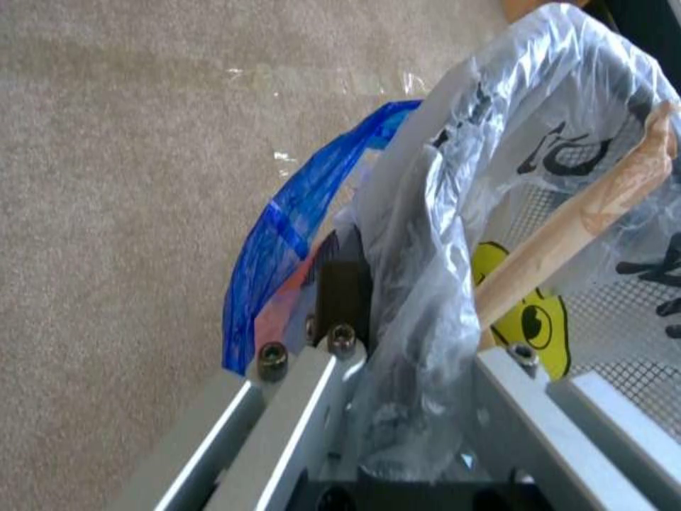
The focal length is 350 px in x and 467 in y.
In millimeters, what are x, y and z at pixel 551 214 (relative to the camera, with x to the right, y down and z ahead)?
(123, -18, 201)

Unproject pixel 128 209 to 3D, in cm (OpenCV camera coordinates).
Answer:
(-24.4, -3.9, 39.7)

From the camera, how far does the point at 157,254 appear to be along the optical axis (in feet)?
1.32

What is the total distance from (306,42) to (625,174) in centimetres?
57.4

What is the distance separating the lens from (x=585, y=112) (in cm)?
18.0

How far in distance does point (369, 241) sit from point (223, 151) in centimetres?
39.6

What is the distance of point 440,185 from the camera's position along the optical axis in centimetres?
13.3

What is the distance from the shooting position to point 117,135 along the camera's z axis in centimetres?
41.3

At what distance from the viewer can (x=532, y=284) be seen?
20.3 cm

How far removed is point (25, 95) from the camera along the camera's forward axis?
37.1 cm

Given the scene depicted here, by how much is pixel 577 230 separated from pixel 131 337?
1.315 feet

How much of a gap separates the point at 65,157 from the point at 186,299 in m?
0.17

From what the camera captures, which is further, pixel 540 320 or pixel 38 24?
pixel 38 24

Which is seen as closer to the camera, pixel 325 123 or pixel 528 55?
pixel 528 55

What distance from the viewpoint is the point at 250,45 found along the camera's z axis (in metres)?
0.56

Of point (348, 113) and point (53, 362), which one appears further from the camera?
point (348, 113)

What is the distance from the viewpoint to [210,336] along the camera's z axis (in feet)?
1.34

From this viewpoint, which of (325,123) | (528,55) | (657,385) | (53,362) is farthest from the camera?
(325,123)

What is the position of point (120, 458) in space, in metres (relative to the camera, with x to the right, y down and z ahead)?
(-0.213, 0.148, 0.334)

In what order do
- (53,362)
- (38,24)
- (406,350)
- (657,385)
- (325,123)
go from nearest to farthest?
(406,350) < (657,385) < (53,362) < (38,24) < (325,123)

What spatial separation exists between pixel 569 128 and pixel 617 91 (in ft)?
0.08

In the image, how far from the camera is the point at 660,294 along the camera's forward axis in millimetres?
209

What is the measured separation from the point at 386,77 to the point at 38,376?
0.69 meters
